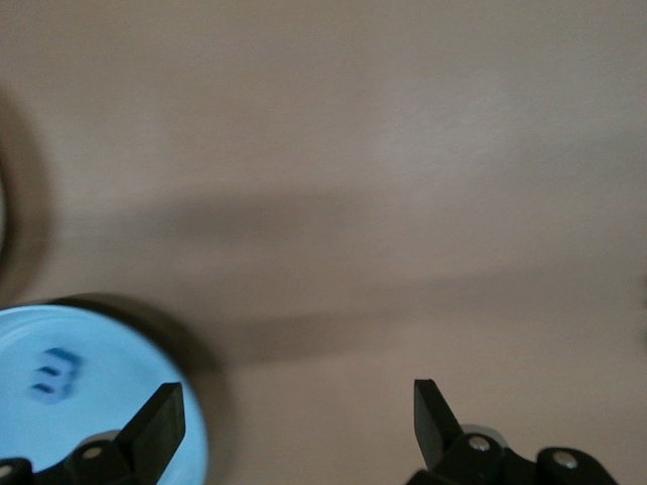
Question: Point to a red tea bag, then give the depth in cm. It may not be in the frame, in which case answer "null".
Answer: null

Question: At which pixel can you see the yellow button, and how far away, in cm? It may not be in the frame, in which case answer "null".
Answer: null

Question: What's the 3D distance the surface at (84, 83) to the surface at (105, 267)?
Answer: 12.0 cm

Question: From this vantage point, how far off is the blue letter? It may not be in the frame, in which case answer "null".
Answer: 27.0 cm

